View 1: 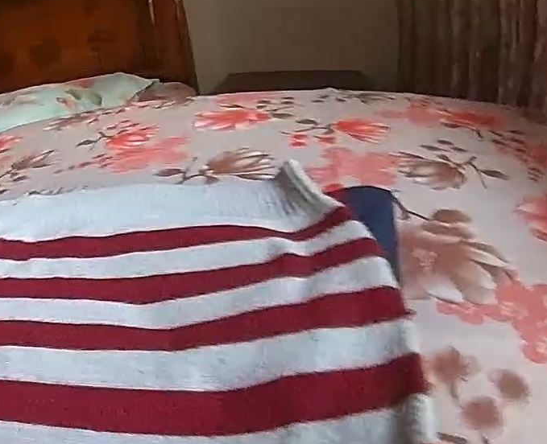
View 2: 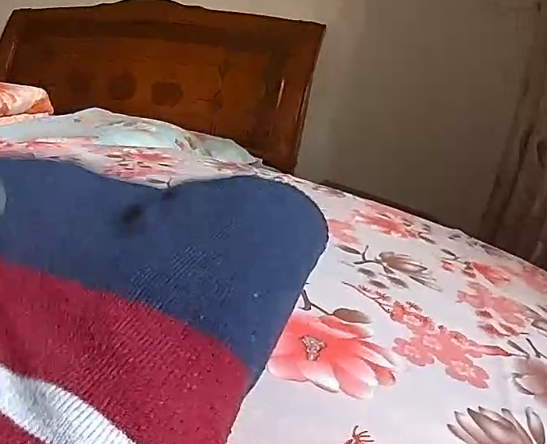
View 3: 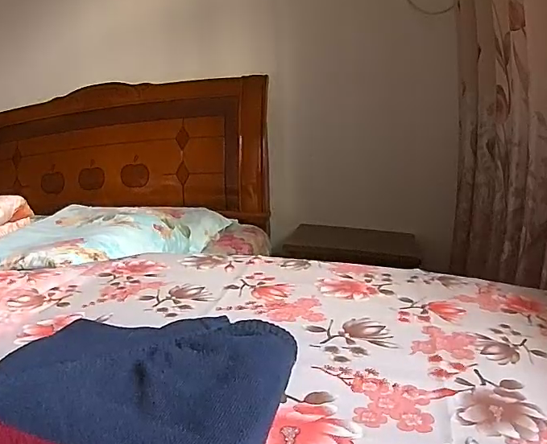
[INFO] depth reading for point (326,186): 203 centimeters
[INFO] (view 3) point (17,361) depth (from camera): 30 centimeters
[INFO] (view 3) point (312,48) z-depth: 194 centimeters
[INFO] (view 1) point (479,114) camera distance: 48 centimeters
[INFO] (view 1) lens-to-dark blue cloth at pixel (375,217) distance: 24 centimeters
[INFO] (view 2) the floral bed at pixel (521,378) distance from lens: 27 centimeters
